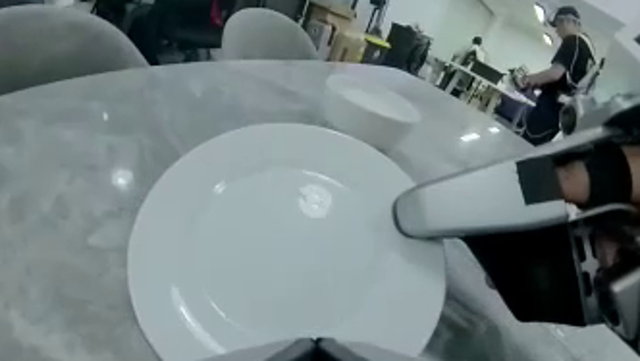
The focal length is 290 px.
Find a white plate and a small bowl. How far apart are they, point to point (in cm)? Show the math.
White plate: pixel (266, 234), depth ≈ 14.6 cm
Small bowl: pixel (365, 111), depth ≈ 24.0 cm
Difference across the image ≈ 11.6 cm
Depth difference = 24.0 − 14.6 = 9.4 cm
Distance = √(difference across the image² + depth difference²) = √(11.6² + 9.4²) = 14.9 cm
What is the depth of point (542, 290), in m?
0.130
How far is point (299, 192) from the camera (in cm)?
15.7
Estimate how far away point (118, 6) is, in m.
2.050
